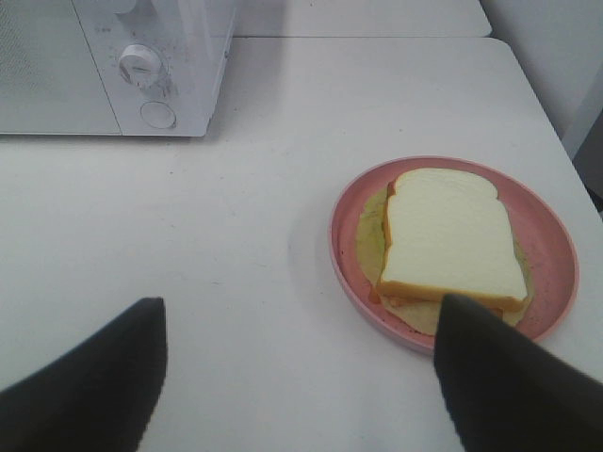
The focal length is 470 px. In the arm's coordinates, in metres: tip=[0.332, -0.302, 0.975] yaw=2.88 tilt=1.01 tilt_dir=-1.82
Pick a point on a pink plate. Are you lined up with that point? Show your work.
Pink plate: at (543, 237)
Going straight down, the gripper lands: below the image
Offset right in the image ≈ 0.219 m
Offset up in the image ≈ 0.184 m
Image right, in the arm's axes = (cos(yaw), sin(yaw)) = (cos(2.88), sin(2.88)) = (-0.966, 0.259)
Image up, in the arm's axes = (-sin(yaw), cos(yaw)) = (-0.259, -0.966)
Move = offset right × image right + offset up × image up = 0.219 × (-0.966, 0.259) + 0.184 × (-0.259, -0.966) = (-0.259, -0.121) m
New position = tip + move = (0.332, -0.302) + (-0.259, -0.121) = (0.073, -0.423) m
Distance to move = √((-0.259)² + (-0.121)²) = 0.286 m
Lined up (within 0.02 m)? 0.286 ≥ 0.02, so no
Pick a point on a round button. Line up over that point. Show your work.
Round button: at (157, 115)
Going straight down, the gripper lands: below the image
Offset right in the image ≈ -0.145 m
Offset up in the image ≈ 0.331 m
Image right, in the arm's axes = (cos(yaw), sin(yaw)) = (cos(2.88), sin(2.88)) = (-0.966, 0.259)
Image up, in the arm's axes = (-sin(yaw), cos(yaw)) = (-0.259, -0.966)
Move = offset right × image right + offset up × image up = -0.145 × (-0.966, 0.259) + 0.331 × (-0.259, -0.966) = (0.054, -0.357) m
New position = tip + move = (0.332, -0.302) + (0.054, -0.357) = (0.386, -0.659) m
Distance to move = √(0.054² + (-0.357)²) = 0.361 m
Lined up before the move (within 0.02 m)? 0.361 ≥ 0.02, so no
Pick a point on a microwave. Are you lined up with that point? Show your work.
Microwave: at (90, 66)
Going straight down, the gripper lands: below the image
Offset right in the image ≈ -0.197 m
Offset up in the image ≈ 0.337 m
Image right, in the arm's axes = (cos(yaw), sin(yaw)) = (cos(2.88), sin(2.88)) = (-0.966, 0.259)
Image up, in the arm's axes = (-sin(yaw), cos(yaw)) = (-0.259, -0.966)
Move = offset right × image right + offset up × image up = -0.197 × (-0.966, 0.259) + 0.337 × (-0.259, -0.966) = (0.103, -0.377) m
New position = tip + move = (0.332, -0.302) + (0.103, -0.377) = (0.435, -0.679) m
Distance to move = √(0.103² + (-0.377)²) = 0.391 m
Lined up (within 0.02 m)? 0.391 ≥ 0.02, so no
